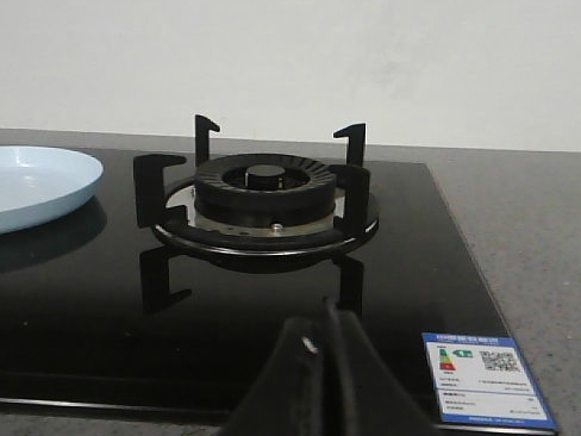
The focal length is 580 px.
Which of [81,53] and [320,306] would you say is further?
[81,53]

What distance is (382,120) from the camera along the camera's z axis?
0.720 meters

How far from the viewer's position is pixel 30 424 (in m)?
0.246

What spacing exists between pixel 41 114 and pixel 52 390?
1.882 feet

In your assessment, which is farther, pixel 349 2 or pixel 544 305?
pixel 349 2

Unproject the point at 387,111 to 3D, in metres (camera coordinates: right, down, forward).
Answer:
(0.120, -0.131, 0.715)

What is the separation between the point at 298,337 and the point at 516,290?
29.7 centimetres

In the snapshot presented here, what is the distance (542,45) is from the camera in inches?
26.39

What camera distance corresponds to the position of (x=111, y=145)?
67.9 centimetres

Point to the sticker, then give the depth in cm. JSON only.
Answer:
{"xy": [485, 377], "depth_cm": 26.7}

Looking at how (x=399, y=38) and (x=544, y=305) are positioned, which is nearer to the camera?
(x=544, y=305)

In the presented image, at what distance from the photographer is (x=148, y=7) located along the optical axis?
0.692 meters

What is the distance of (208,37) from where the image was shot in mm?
699

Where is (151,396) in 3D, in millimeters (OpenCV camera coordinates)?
(-59, 76, 256)

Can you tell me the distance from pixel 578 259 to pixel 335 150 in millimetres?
332

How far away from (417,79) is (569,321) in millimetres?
430

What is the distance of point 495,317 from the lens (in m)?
0.317

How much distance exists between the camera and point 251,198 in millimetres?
405
